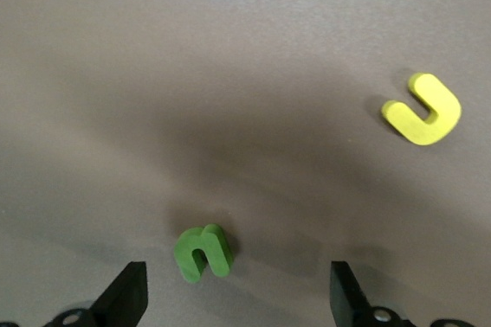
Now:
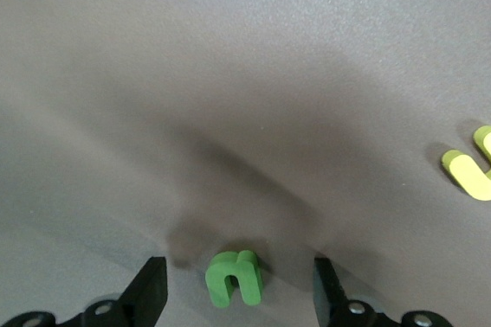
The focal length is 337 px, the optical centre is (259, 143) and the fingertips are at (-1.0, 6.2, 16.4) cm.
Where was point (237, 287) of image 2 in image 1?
[206, 261]
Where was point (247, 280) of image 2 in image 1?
[213, 253]
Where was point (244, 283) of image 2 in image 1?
[211, 256]
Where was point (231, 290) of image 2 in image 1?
[202, 265]
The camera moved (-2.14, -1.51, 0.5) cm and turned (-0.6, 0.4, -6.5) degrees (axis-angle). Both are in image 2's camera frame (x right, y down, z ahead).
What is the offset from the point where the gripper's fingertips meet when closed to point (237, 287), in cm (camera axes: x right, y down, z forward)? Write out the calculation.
In image 1: (206, 261)
Lens distortion: small
With the camera's turn undone = (206, 261) rotated by (0.6, -0.4, 6.5) degrees = (191, 250)
Parallax in x = 191 - 237 = -46 px
Pixels from centre = 191 - 259 = -68 px
Depth = (focal length · move right - pixels from centre · move ahead) / parallax = (337 · (-2.14) - (-68) · 0.5) / (-46) = (-721.18 - (-34)) / (-46) = -687.18 / (-46) = 14.9 cm
Right of the camera = (x - centre x) · depth / focal length = (237 - 259) · 14.9 / 337 = -1.0 cm
Down from the camera = (y - centre y) · depth / focal length = (287 - 143) · 14.9 / 337 = 6.4 cm
Offset = (right, down, depth) - fingertips = (-1.0, 6.4, 14.9) - (-1.0, 6.2, 16.4) = (0.0, 0.2, -1.5) cm
Is that point where the fingertips would close? yes
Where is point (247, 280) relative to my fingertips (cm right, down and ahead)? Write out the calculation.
In image 1: (213, 253)
Lens distortion: small
With the camera's turn undone = (213, 253) rotated by (0.6, -0.4, 6.5) degrees = (199, 243)
Parallax in x = 199 - 247 = -48 px
Pixels from centre = 199 - 259 = -60 px
Depth = (focal length · move right - pixels from centre · move ahead) / parallax = (337 · (-2.14) - (-60) · 0.5) / (-48) = (-721.18 - (-30)) / (-48) = -691.18 / (-48) = 14.4 cm
Right of the camera = (x - centre x) · depth / focal length = (247 - 259) · 14.4 / 337 = -0.5 cm
Down from the camera = (y - centre y) · depth / focal length = (280 - 143) · 14.4 / 337 = 5.9 cm
Offset = (right, down, depth) - fingertips = (-0.5, 5.9, 14.4) - (-1.0, 6.2, 16.4) = (0.5, -0.3, -2.0) cm
Is that point where the fingertips would close? yes
